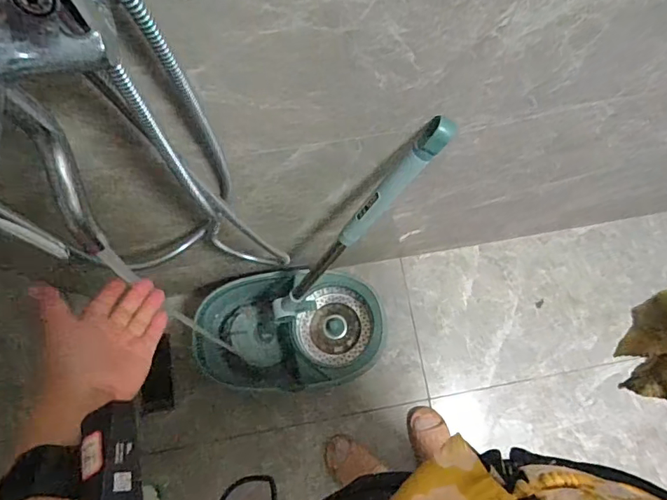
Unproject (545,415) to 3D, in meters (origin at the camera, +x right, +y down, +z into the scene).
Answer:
(0.560, 0.438, 1.250)

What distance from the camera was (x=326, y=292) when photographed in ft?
4.074

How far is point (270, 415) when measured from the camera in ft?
4.100

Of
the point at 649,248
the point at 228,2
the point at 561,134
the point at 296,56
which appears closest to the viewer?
the point at 228,2

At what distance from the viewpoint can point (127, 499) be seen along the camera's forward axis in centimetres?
32.2

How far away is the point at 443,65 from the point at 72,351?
442mm

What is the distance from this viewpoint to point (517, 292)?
133.2cm

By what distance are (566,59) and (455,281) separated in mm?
870

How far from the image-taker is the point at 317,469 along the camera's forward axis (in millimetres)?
1228

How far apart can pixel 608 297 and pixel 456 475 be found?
1.212 meters

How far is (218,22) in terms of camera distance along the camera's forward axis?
41.0cm

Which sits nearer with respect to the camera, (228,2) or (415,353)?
(228,2)

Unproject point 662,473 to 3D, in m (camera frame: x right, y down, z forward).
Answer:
(0.855, 0.580, 1.210)

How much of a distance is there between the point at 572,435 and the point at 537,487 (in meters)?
1.100

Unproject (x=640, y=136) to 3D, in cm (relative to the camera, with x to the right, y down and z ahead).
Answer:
(52.1, -19.3, 79.2)

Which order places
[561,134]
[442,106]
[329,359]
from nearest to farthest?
1. [442,106]
2. [561,134]
3. [329,359]

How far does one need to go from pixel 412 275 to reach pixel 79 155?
94.5 cm

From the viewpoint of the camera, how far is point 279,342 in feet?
4.025

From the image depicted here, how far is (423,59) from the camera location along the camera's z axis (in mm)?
492

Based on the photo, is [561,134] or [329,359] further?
[329,359]

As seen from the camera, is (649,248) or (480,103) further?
(649,248)

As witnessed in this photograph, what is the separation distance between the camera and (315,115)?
56.3 centimetres

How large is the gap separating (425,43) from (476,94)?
5.22 inches
